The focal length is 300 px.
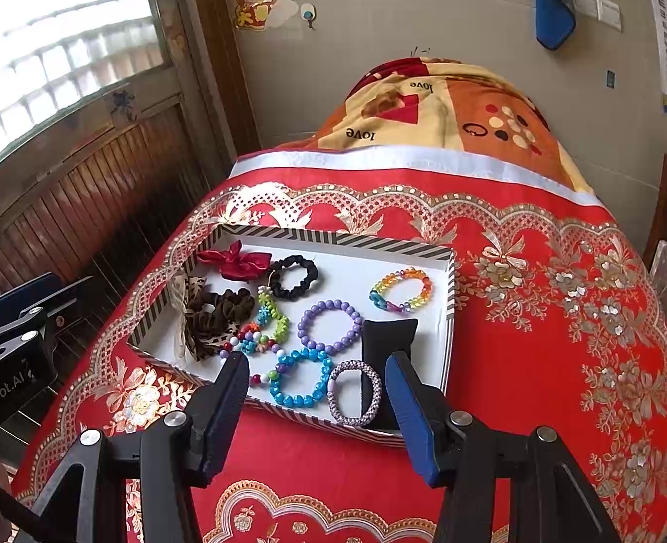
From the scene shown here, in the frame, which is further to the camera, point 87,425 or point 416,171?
point 416,171

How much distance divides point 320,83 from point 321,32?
14.7cm

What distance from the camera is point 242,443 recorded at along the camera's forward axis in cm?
23.4

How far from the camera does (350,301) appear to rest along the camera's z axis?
34.3cm

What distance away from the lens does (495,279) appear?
0.348m

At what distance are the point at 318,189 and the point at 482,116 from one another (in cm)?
38.2

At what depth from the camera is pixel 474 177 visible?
0.432 meters

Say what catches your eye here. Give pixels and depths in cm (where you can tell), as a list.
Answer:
- blue bead bracelet [300, 379]
- silver-lilac bracelet [355, 394]
- purple bead bracelet [328, 325]
- black cushion [387, 334]: 27.4 cm
- red bow [239, 262]: 38.5 cm
- window [39, 80]

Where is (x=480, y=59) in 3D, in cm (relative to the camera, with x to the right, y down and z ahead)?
(36.4, -51.0, 53.9)

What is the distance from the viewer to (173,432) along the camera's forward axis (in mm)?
66

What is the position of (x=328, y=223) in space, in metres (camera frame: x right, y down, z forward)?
(-0.007, -0.070, 0.443)

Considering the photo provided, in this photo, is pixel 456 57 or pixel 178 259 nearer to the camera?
pixel 178 259

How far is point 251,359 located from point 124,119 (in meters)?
0.523

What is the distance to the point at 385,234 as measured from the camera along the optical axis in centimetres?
42.6

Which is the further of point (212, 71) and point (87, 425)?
point (212, 71)

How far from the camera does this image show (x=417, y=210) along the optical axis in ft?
1.394

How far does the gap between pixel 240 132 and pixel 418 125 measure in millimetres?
527

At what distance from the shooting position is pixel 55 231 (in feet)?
1.127
